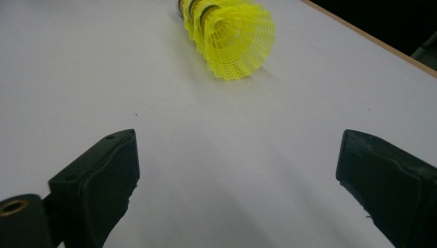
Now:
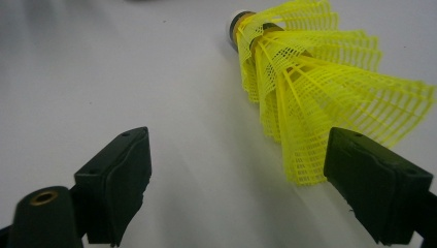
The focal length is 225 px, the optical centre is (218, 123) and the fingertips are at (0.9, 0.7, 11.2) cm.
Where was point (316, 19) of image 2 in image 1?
out of view
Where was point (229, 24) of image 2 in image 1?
[177, 0]
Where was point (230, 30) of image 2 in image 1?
[179, 3]
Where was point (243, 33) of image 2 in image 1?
[186, 1]
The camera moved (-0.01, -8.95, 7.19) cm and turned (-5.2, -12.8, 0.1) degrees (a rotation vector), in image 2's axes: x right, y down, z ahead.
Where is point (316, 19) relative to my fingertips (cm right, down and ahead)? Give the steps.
Same point in image 1: out of view, so can't triangulate
Depth ≈ 11.9 cm
Right of the camera ≈ 5.3 cm
Down from the camera ≈ -5.6 cm
From the fingertips = (right, down, depth) − fingertips = (5.3, -5.6, 11.9) − (0.9, 0.7, 11.2) = (4.4, -6.3, 0.7) cm
Between the fingers? no
